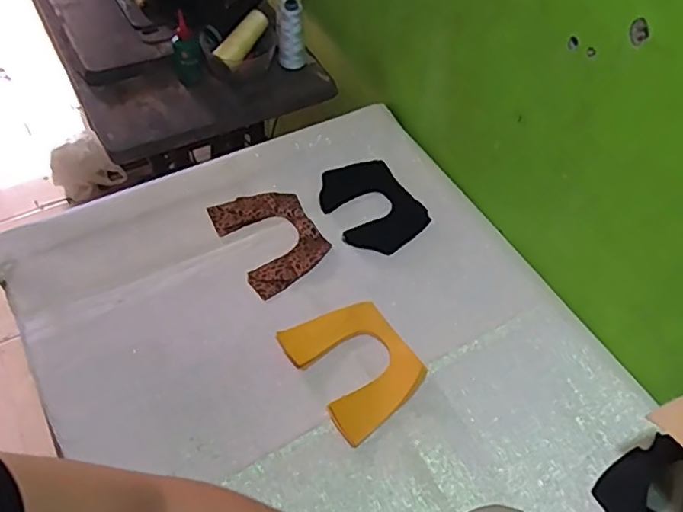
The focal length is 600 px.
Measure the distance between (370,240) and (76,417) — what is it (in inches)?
16.36

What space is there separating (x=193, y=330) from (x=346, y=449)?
23.1cm

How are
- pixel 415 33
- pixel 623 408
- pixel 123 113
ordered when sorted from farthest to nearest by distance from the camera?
1. pixel 123 113
2. pixel 415 33
3. pixel 623 408

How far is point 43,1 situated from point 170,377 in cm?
87.3

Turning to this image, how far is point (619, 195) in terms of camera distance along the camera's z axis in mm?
614

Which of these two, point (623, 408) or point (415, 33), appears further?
point (415, 33)

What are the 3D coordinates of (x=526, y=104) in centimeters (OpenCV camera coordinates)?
(21.9, -18.0, 70.8)

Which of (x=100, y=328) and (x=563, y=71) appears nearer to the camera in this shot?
(x=563, y=71)

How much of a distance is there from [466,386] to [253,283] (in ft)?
0.957

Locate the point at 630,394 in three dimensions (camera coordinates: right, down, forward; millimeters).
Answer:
(337, 161, 696)

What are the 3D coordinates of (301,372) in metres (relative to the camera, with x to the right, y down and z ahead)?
(-0.046, 0.133, 0.686)

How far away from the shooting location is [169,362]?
2.258ft

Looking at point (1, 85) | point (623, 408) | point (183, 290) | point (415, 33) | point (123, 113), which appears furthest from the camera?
point (1, 85)

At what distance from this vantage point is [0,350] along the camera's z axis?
60.42 inches

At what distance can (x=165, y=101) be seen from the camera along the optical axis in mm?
993

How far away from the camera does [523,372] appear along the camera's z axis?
70.5 centimetres

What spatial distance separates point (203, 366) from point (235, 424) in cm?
8.0

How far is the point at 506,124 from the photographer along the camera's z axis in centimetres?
76.5

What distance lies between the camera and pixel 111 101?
988 mm

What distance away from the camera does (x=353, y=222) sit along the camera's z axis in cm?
83.3

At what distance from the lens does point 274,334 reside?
711 millimetres

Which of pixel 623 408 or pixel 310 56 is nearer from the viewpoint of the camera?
pixel 623 408

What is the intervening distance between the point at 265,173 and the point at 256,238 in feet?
0.386
